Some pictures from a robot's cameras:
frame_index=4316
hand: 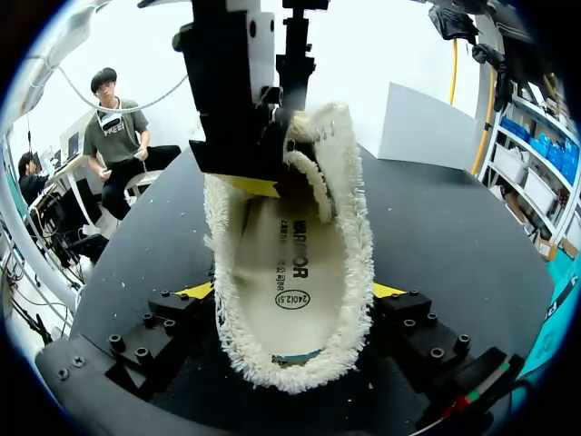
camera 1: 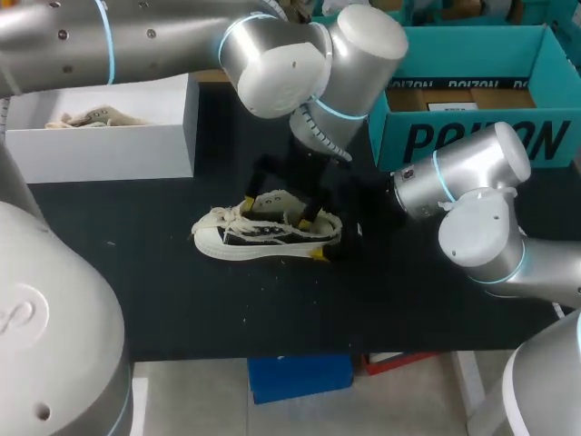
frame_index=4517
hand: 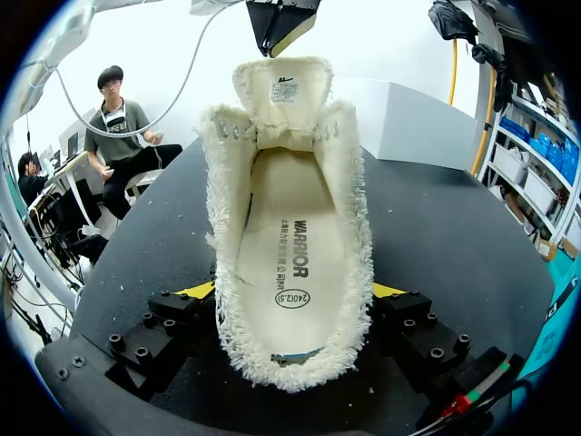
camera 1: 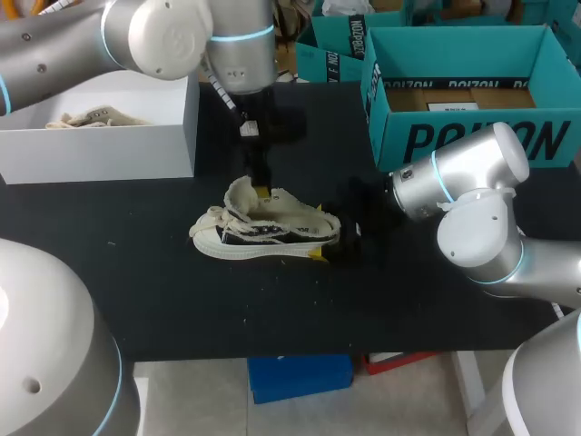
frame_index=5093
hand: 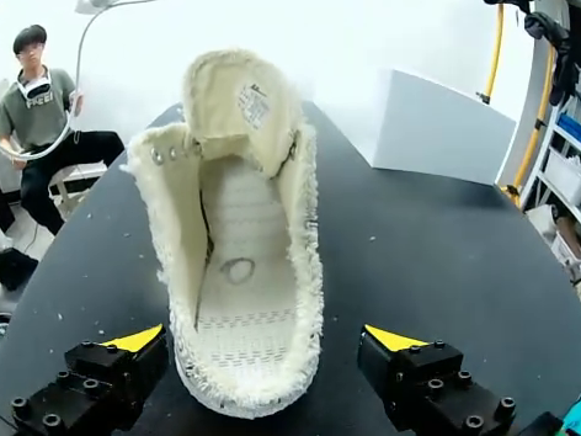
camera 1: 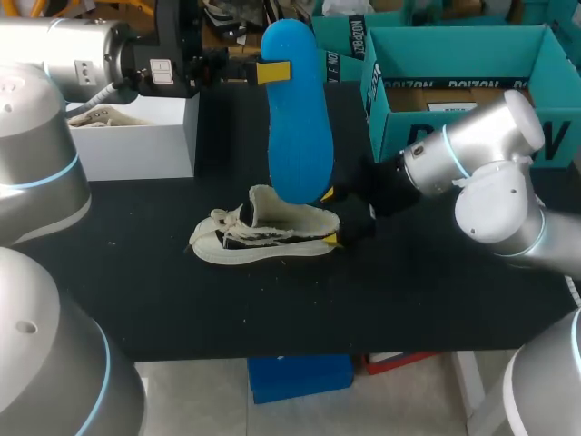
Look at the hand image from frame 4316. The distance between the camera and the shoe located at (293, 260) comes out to 11.3 centimetres.
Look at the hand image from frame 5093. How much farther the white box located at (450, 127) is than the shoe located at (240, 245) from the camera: 12.8 centimetres.
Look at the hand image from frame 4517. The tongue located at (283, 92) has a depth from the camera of 12.7 centimetres.
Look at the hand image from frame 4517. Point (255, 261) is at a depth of 10.9 centimetres.
